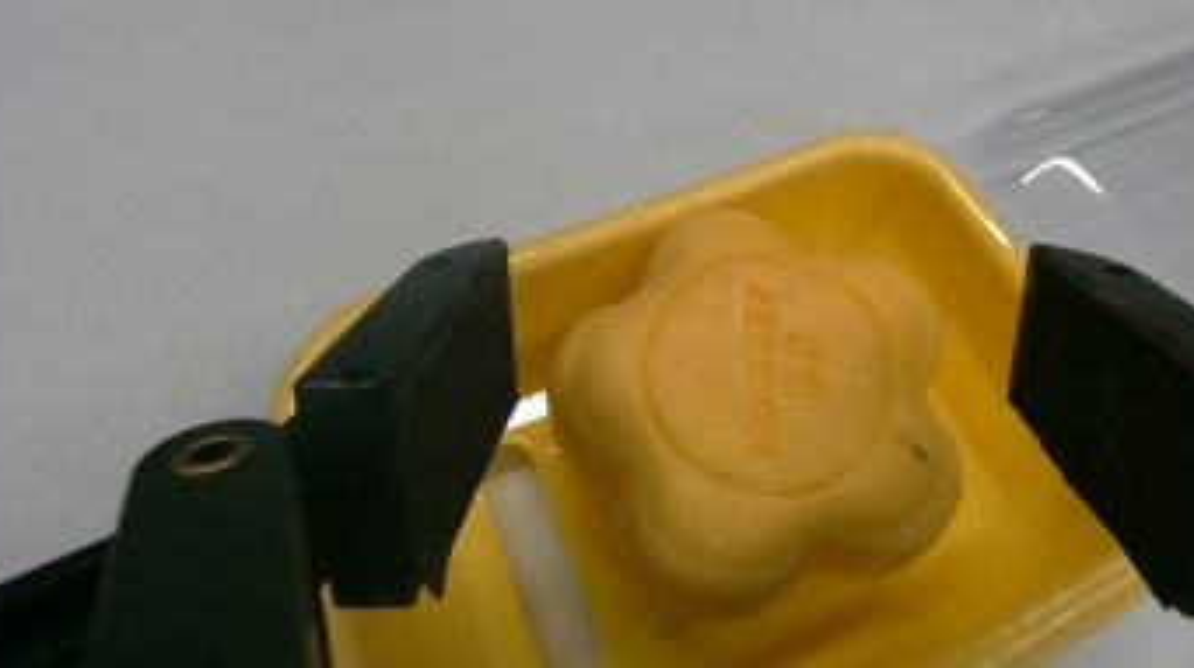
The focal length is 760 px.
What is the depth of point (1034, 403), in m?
0.093
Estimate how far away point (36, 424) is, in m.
0.146
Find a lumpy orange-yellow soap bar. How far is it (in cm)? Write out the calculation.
Location: (744, 414)
Opposite edges: (568, 456), (939, 352)
Apparent span = √((939 - 568)² + (456 - 352)²) = 385 px
Actual span ≈ 6.0 cm
Distance from the camera = focal length · actual span / apparent span = 760 · 6.0 / 385 = 11.8 cm
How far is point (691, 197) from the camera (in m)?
0.139
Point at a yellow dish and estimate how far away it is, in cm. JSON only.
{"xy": [1020, 578], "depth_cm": 11.8}
